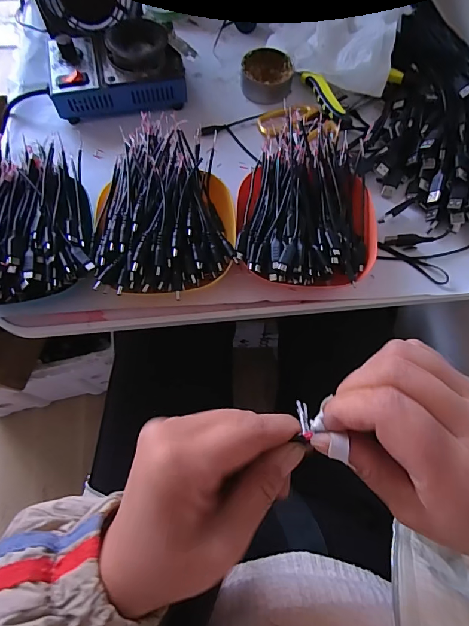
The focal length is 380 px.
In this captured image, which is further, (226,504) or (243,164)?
(243,164)

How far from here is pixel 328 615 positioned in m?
0.23

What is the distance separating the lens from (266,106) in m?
0.46

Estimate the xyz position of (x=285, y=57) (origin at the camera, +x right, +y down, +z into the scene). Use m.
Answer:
(0.062, -0.316, 0.470)

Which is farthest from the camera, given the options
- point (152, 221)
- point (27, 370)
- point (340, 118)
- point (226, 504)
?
point (27, 370)

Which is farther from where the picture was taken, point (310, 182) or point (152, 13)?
point (152, 13)

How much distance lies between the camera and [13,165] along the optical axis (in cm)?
37.3

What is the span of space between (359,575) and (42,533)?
23.4 cm

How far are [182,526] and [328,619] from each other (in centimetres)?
13.2

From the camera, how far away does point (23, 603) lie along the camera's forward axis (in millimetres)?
179

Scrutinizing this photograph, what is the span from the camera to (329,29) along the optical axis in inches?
18.21

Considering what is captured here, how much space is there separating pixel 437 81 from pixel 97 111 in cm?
40.1

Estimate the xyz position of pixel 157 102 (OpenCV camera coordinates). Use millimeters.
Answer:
(-91, -247, 446)

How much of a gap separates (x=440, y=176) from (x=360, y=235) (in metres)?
0.12

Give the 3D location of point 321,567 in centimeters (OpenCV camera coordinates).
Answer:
(6.7, 19.7, 29.4)

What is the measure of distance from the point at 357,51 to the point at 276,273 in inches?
11.63

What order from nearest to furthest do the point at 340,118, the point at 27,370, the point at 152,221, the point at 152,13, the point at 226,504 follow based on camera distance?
the point at 226,504 < the point at 152,221 < the point at 340,118 < the point at 152,13 < the point at 27,370

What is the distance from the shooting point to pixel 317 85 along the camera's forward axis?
0.46 m

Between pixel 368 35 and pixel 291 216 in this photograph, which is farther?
pixel 368 35

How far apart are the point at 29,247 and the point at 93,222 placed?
61 millimetres

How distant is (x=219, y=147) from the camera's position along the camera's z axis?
445mm

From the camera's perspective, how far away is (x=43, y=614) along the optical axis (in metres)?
0.18

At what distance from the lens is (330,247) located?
1.148ft
